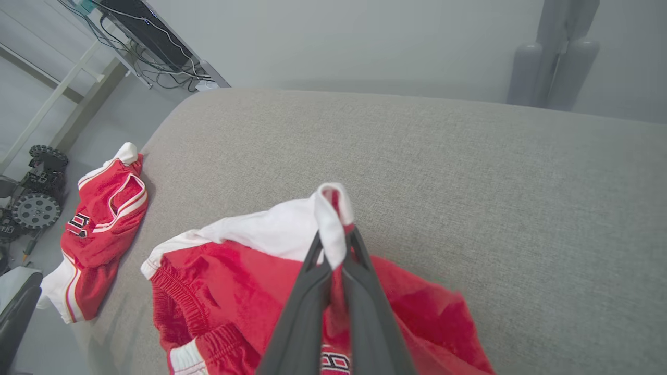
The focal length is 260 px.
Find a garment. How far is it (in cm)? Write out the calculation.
Location: (100, 229)
Endpoints: (66, 322), (131, 144)
Size in the image = sqrt((131 - 66)^2 + (322 - 144)^2) = 189 px
True size: about 29.2 cm
Distance from the camera = focal length * true size / size in the image = 260 * 29.2 / 189 = 40.2 cm
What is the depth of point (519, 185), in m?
0.196
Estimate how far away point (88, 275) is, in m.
0.334
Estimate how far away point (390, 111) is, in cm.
29.2
